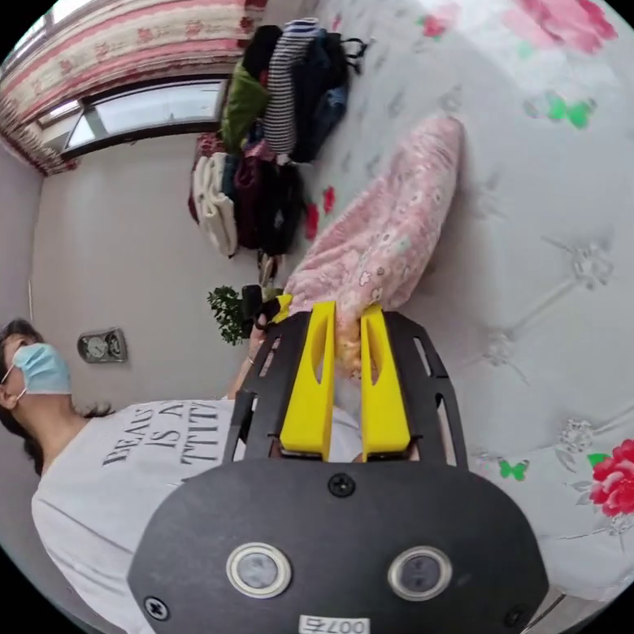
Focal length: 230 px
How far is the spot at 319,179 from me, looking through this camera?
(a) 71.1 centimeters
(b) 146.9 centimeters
a
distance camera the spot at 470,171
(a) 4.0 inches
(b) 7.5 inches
b
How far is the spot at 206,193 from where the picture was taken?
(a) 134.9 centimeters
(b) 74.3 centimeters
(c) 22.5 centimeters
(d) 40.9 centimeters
b
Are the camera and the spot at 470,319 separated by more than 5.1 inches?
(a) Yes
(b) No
a
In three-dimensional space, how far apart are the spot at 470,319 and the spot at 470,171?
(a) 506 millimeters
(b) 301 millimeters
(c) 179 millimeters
c
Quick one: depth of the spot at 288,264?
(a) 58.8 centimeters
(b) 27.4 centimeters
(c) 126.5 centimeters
c
